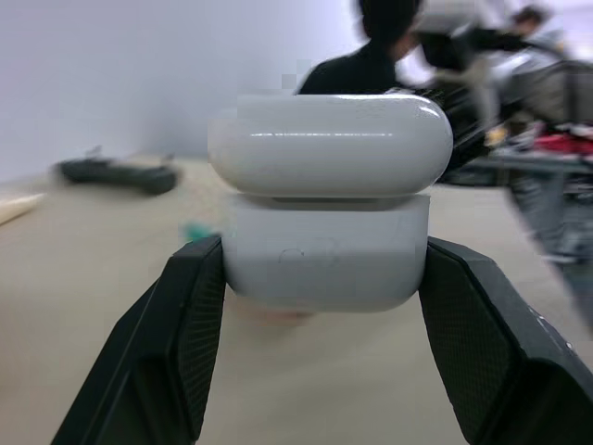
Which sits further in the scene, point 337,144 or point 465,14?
point 465,14

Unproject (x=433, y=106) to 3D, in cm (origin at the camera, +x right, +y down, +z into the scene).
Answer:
(3.0, -2.6, 7.9)

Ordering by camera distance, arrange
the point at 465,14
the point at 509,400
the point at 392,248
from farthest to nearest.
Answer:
the point at 465,14, the point at 392,248, the point at 509,400

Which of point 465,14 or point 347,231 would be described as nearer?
point 347,231

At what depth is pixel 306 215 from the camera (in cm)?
8.3

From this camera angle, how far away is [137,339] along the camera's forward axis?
60 mm

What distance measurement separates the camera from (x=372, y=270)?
0.272 ft

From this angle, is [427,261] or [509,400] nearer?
[509,400]

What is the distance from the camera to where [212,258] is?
0.082 meters

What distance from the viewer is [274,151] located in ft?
0.248

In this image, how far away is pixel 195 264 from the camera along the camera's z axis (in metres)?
0.076

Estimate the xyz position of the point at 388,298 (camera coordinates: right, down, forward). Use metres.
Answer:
(0.022, 0.017, 0.084)

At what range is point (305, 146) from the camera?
7.5 cm

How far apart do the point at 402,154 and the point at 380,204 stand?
1.3 centimetres

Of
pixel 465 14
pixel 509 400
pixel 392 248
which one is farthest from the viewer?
pixel 465 14

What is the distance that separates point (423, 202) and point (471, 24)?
0.816 feet

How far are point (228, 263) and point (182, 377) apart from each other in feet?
0.102

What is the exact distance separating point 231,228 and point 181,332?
0.097ft

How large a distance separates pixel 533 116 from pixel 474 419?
31.2cm

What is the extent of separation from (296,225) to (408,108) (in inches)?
1.36

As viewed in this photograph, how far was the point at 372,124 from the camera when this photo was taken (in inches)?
2.94

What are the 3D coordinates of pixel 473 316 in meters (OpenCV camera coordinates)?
(0.033, 0.017, 0.066)

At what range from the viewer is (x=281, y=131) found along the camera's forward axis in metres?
0.076
